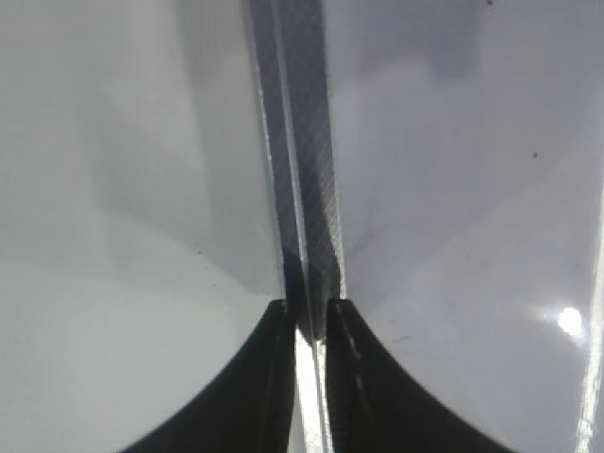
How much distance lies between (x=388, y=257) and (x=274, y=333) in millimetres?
41

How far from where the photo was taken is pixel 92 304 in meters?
0.13

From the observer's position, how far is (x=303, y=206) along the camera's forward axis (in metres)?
0.11

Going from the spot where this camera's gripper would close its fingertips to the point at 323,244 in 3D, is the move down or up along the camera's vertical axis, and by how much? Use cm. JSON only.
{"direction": "up", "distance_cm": 2.7}

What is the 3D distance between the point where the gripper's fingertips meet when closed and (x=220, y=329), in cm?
3.3

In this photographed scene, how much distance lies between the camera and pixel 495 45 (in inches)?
4.30

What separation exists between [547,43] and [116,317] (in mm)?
133

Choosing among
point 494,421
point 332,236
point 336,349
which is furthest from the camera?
point 494,421

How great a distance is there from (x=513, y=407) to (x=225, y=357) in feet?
0.31

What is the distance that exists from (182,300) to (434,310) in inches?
2.83

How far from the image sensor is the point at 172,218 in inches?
4.94

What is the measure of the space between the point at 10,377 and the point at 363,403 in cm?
11.2

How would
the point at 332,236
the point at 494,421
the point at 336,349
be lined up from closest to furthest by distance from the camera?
the point at 336,349
the point at 332,236
the point at 494,421

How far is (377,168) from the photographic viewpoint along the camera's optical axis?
0.373ft

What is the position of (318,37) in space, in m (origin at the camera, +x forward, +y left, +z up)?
(0.103, -0.004, 0.038)

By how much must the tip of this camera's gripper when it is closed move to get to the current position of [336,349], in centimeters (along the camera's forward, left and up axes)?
(-2.5, -0.4, 0.7)

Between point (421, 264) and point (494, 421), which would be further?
point (494, 421)

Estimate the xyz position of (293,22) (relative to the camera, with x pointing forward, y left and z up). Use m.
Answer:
(0.102, 0.002, 0.041)

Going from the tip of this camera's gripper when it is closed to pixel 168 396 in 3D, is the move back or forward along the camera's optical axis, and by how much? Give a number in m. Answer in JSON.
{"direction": "forward", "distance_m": 0.024}

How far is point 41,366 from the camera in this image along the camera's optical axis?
0.13 metres

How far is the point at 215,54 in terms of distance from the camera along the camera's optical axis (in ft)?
0.35

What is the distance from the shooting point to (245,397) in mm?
74

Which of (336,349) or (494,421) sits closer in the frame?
(336,349)

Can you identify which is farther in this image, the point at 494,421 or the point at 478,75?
the point at 494,421

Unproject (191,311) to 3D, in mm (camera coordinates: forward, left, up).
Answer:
(135, 32, -29)

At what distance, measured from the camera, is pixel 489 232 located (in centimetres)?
12.5

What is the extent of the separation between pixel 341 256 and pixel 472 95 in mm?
51
